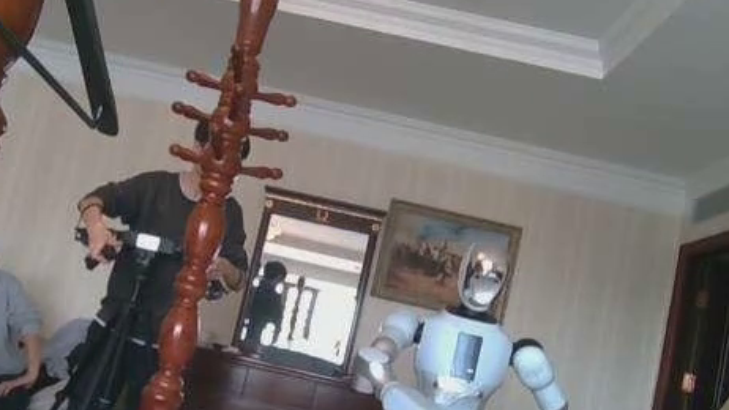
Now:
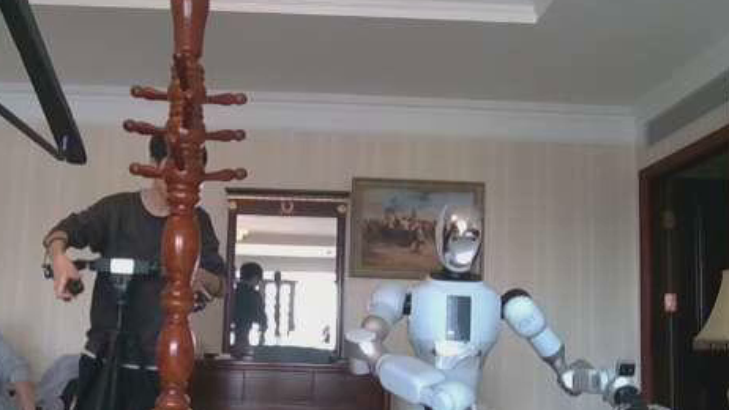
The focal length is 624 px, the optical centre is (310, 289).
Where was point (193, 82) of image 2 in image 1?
[246, 77]
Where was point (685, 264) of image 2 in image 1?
[711, 347]
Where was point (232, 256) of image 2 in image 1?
[259, 253]
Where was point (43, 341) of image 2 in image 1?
[62, 301]
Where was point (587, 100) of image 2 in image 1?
[641, 164]
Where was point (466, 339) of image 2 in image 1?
[469, 379]
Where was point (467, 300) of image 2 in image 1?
[479, 340]
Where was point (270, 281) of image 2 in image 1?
[293, 285]
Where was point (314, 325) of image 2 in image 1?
[328, 336]
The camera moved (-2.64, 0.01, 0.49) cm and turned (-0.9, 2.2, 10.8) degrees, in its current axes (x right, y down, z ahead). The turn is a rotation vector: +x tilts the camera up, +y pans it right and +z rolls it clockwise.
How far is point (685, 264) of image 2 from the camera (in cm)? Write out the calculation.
Match in image 1: (711, 347)
Lens distortion: small
With the camera's turn undone = (711, 347) rotated by (0.9, -2.2, -10.8) degrees = (681, 264)
Parallax in x = 681 - 685 = -4 px, too small to triangulate
Depth ≈ 364.3 cm
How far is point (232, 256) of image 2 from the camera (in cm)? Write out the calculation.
Match in image 1: (259, 253)
Lens distortion: small
With the camera's turn undone = (259, 253) rotated by (0.9, -2.2, -10.8) degrees = (228, 256)
Parallax in x = 228 - 232 = -4 px, too small to triangulate
Depth ≈ 373.8 cm
